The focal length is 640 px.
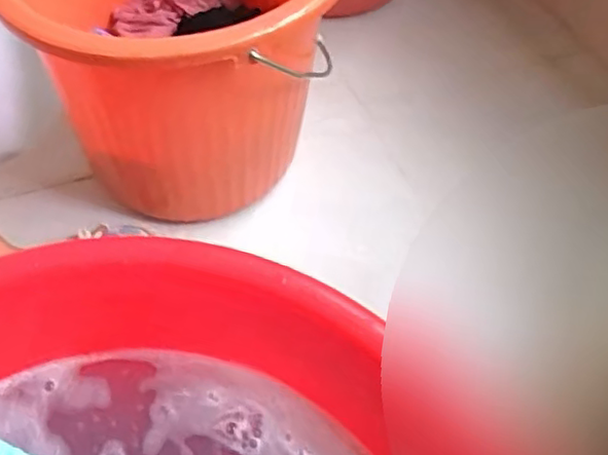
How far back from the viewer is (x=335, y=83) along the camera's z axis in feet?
2.991

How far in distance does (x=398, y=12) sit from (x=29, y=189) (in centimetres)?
60.1

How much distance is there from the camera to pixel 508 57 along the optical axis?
0.921m

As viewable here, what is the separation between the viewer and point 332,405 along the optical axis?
563mm

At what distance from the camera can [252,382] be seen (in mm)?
577

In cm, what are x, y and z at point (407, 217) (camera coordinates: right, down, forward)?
(12.4, -1.8, 81.6)

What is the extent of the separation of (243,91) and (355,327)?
0.240 metres

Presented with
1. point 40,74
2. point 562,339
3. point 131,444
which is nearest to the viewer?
point 131,444

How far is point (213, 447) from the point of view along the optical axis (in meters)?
0.550

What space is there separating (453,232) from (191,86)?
377mm

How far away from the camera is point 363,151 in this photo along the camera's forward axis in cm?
86.6

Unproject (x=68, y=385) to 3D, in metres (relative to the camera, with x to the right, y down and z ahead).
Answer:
(-0.205, 0.133, 0.564)

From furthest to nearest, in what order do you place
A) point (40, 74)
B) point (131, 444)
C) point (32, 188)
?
point (40, 74) → point (32, 188) → point (131, 444)

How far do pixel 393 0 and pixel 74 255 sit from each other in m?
0.686

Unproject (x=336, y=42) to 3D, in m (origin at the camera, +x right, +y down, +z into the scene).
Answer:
(0.049, -0.282, 0.947)

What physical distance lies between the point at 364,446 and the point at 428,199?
1.176 ft

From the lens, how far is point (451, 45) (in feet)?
3.077

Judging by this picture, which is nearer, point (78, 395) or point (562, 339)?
point (78, 395)

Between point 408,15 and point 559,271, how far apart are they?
0.449 m

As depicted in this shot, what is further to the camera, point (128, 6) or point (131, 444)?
point (128, 6)

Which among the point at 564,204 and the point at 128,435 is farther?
the point at 564,204

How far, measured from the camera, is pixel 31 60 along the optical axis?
1067 millimetres

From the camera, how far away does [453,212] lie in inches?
31.74
